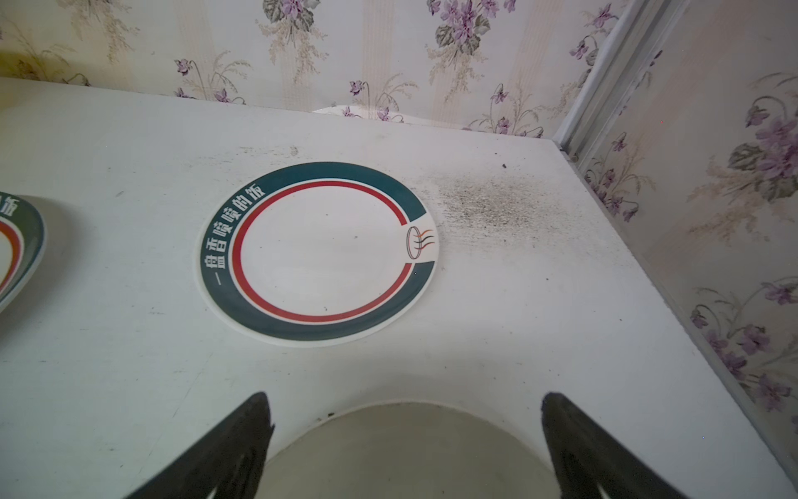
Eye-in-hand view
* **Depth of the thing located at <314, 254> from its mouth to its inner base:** 0.015 meters
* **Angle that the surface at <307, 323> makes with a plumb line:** 67 degrees
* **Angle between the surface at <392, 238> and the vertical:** 82 degrees
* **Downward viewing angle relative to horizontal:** 48 degrees
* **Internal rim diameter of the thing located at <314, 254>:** 0.166 meters
